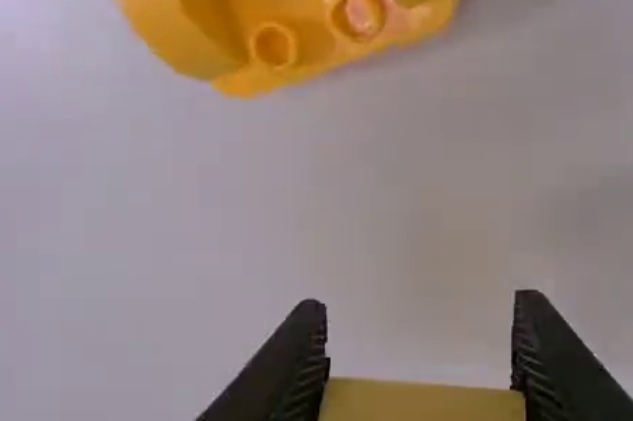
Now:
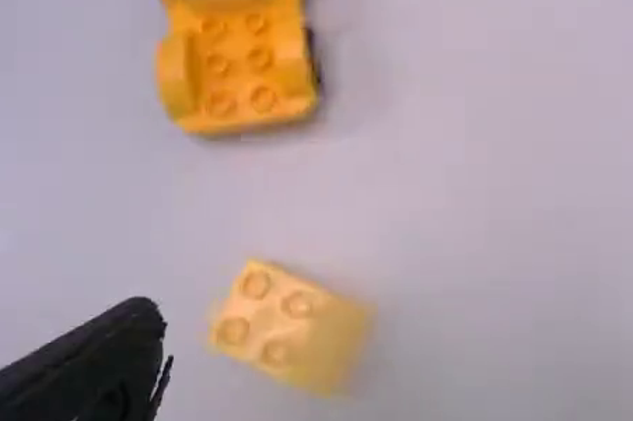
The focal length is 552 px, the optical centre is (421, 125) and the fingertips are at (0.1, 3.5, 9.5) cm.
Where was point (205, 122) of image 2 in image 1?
[262, 78]
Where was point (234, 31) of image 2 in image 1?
out of view
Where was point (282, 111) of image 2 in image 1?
[400, 27]
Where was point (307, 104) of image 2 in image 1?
[446, 5]
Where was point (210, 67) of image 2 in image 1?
out of view
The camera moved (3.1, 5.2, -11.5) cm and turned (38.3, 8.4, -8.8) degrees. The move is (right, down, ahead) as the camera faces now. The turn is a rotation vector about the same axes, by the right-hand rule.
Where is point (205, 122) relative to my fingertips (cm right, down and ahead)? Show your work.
Same point in image 1: (262, 78)
Lens distortion: small
With the camera's turn undone = (262, 78) rotated by (-38.3, -8.4, 8.8) degrees = (107, 457)
Shift in y = 457 − 122 = 335 px
Pixels from centre = 457 − 125 = 332 px
Depth = (focal length × move down − pixels from centre × move ahead) ÷ shift = (552 × 5.2 − 332 × (-11.5)) ÷ 335 = (2870.4 − (-3818)) ÷ 335 = 6688.4 ÷ 335 = 20.0 cm
Right of the camera = (x − centre x) × depth ÷ focal length = (205 − 421) × 20.0 ÷ 552 = -7.8 cm
Down from the camera = (y − centre y) × depth ÷ focal length = (122 − 125) × 20.0 ÷ 552 = -0.1 cm
From the fingertips = (right, down, depth) − fingertips = (-7.8, -0.1, 20.0) − (0.1, 3.5, 9.5) = (-7.9, -3.6, 10.5) cm
Would closing now pinch that exact spot? no
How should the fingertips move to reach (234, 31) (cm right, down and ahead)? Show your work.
Same point in image 1: out of view, so can't triangulate
Depth ≈ 21.0 cm
Right of the camera = (x − centre x) × depth ÷ focal length = (234 − 421) × 21.0 ÷ 552 = -7.1 cm
Down from the camera = (y − centre y) × depth ÷ focal length = (31 − 125) × 21.0 ÷ 552 = -3.6 cm
From the fingertips = (right, down, depth) − fingertips = (-7.1, -3.6, 21.0) − (0.1, 3.5, 9.5) = (-7.2, -7.1, 11.5) cm
Would closing now pinch that exact spot? no
